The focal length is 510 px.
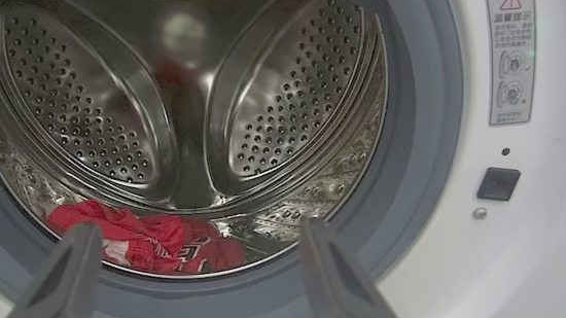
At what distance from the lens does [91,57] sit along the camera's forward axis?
0.65 metres

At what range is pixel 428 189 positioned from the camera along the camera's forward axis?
1.122 feet

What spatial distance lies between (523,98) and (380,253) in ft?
0.43

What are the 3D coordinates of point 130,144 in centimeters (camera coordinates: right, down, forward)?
(-21.8, -2.2, 70.7)

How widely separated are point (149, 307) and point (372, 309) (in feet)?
1.12

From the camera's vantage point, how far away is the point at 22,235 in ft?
1.20

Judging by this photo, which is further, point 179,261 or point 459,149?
point 179,261

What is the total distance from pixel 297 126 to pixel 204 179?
15.7cm

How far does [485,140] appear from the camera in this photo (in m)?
0.34

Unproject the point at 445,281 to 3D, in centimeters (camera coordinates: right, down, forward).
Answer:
(11.6, 8.9, 37.7)

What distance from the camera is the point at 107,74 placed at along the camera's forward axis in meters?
0.66

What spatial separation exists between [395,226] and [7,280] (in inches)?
10.56

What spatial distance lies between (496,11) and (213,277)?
0.29 meters

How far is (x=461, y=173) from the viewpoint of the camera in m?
0.34

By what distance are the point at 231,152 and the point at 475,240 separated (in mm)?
436

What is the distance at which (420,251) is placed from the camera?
36.7cm

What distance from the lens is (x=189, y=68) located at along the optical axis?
67.9 cm

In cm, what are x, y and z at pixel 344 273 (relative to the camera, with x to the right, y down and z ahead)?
(1.1, 2.0, 8.9)

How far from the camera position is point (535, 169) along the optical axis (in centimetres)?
34.7

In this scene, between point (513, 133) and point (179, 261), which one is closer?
point (513, 133)

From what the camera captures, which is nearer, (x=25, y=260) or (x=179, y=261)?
(x=25, y=260)
